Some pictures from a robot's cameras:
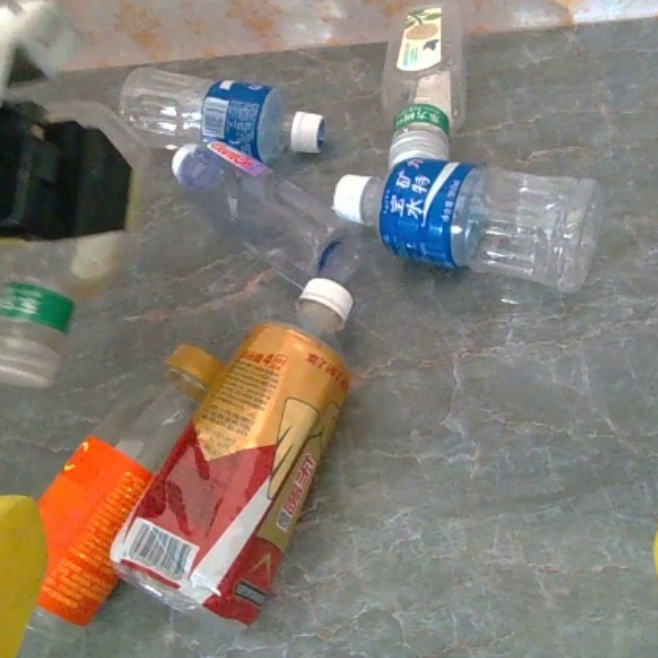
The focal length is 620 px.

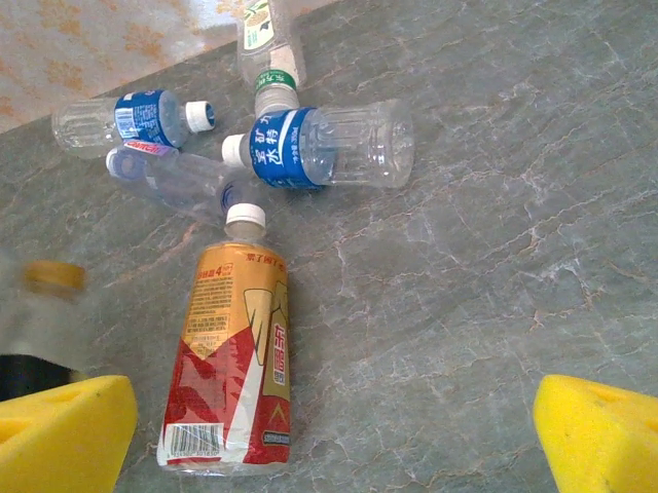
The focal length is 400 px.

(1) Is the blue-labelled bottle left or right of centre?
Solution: left
